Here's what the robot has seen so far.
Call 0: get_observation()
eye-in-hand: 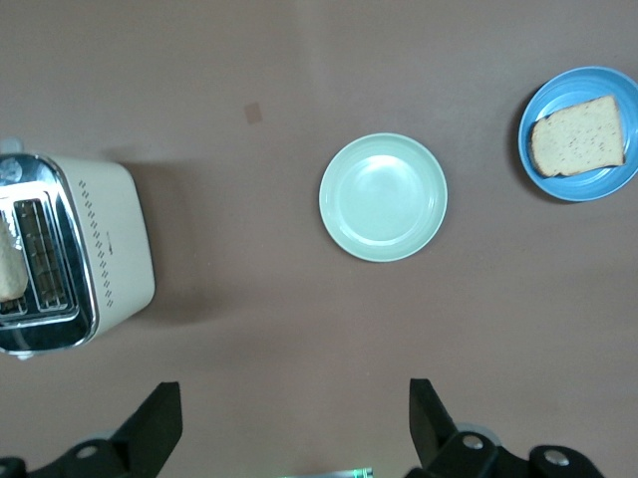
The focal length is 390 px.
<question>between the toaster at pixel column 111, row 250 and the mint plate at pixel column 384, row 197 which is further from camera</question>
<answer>the mint plate</answer>
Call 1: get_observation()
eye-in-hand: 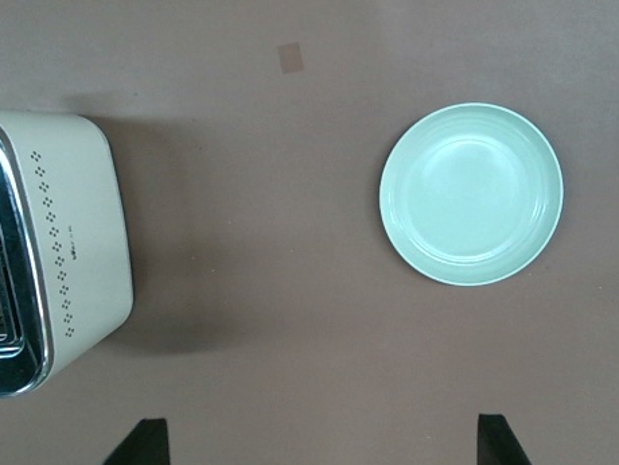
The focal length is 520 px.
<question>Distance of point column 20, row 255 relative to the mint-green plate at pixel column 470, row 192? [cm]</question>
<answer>roughly 43.4 centimetres</answer>
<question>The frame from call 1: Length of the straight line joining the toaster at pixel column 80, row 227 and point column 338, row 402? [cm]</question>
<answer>roughly 35.0 centimetres</answer>
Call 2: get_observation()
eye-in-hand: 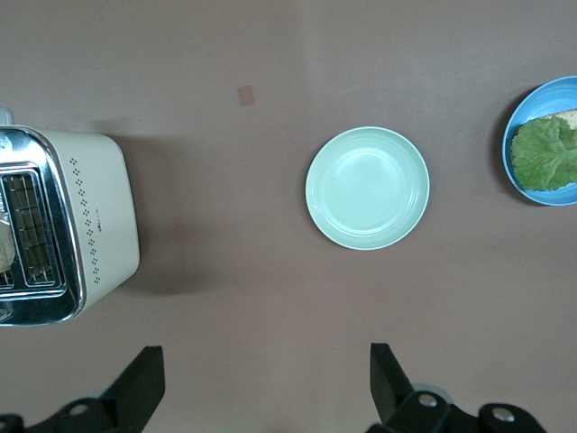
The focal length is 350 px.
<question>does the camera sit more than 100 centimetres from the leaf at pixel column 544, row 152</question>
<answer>no</answer>
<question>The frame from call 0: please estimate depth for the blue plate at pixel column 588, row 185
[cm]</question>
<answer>roughly 59.8 centimetres</answer>
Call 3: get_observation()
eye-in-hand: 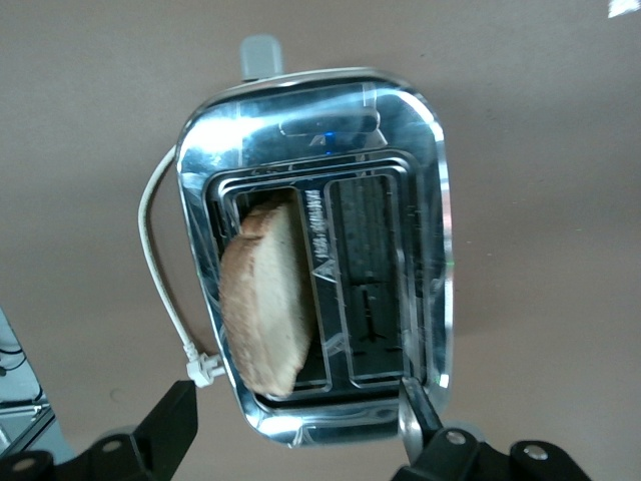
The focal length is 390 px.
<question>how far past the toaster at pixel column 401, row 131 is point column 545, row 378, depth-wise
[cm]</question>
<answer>roughly 27.3 centimetres</answer>
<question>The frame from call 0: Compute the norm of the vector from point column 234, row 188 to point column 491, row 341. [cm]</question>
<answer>roughly 50.0 centimetres</answer>
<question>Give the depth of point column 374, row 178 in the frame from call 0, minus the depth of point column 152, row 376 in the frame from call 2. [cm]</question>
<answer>47.5 centimetres</answer>
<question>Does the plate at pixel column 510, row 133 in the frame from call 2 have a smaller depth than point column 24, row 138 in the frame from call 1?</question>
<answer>no</answer>
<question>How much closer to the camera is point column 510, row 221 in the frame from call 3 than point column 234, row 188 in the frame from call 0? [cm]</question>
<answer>22.4 centimetres</answer>
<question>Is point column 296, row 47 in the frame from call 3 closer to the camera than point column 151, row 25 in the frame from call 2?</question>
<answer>yes</answer>
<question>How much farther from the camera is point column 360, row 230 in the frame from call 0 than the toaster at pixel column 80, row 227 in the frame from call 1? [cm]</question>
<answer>10.9 centimetres</answer>
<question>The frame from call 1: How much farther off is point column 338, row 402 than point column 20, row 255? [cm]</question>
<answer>roughly 18.8 centimetres</answer>
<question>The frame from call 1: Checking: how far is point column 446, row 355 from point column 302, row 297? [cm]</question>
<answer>roughly 18.4 centimetres</answer>
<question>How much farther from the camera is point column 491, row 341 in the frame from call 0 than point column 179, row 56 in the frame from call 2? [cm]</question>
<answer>10.4 centimetres</answer>
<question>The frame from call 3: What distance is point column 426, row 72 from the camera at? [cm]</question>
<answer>roughly 35.7 centimetres</answer>
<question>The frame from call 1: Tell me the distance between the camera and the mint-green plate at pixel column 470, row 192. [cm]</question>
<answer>roughly 56.5 centimetres</answer>
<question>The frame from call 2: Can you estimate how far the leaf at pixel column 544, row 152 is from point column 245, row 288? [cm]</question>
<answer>roughly 52.9 centimetres</answer>
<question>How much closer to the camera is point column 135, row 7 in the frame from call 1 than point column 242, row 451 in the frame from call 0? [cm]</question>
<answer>11.8 centimetres</answer>
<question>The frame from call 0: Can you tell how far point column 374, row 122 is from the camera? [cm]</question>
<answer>roughly 60.8 centimetres</answer>
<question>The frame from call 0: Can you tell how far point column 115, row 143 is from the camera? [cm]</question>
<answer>roughly 62.4 centimetres</answer>
